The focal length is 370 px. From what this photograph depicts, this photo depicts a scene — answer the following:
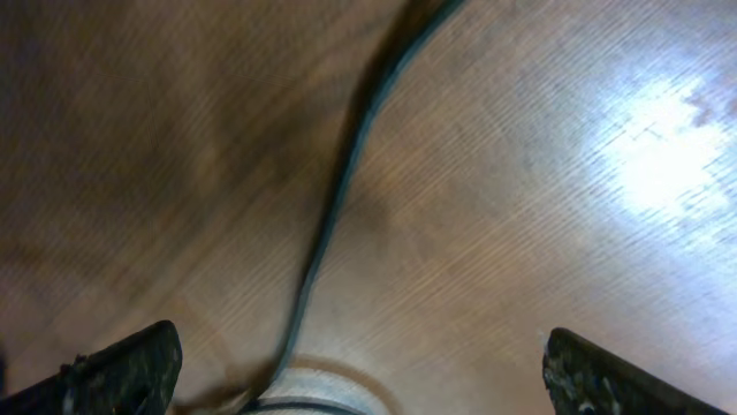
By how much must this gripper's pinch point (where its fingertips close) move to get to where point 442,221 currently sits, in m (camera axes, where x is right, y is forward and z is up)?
(0.029, 0.046, 0.029)

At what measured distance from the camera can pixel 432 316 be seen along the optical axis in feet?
0.521

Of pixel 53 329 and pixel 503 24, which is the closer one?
pixel 503 24

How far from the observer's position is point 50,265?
0.517 ft

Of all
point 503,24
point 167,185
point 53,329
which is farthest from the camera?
point 53,329

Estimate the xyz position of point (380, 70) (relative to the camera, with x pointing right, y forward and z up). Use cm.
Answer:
(0.5, 12.1, 4.4)

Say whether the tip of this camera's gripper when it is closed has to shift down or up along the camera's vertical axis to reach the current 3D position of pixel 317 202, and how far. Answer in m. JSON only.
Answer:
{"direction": "up", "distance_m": 0.037}

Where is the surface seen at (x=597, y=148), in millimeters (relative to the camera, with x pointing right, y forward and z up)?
(79, 127, 20)

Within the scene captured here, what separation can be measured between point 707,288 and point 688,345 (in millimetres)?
30

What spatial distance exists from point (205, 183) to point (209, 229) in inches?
0.77

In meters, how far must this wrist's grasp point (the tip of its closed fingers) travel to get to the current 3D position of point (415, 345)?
0.079

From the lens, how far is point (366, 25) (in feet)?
0.379

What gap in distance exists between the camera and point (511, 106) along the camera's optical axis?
0.123 m

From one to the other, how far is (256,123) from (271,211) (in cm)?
3.3

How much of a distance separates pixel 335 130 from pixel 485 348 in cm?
11.5

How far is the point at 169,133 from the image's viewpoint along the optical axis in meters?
0.132

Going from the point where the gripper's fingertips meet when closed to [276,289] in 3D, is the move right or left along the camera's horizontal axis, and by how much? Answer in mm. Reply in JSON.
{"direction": "left", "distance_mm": 37}

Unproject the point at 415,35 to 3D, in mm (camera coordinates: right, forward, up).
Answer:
(16, 116, 53)

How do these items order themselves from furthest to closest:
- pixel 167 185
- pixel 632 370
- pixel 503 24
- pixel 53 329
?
pixel 53 329, pixel 167 185, pixel 503 24, pixel 632 370

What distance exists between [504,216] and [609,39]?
0.212 feet

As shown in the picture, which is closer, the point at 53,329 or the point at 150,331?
the point at 150,331

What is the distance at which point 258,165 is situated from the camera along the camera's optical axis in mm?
135

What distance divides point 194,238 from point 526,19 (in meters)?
0.141

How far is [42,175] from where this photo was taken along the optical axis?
14.1 centimetres

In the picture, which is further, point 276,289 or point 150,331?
point 276,289

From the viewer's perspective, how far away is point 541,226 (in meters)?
0.140

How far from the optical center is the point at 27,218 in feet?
0.488
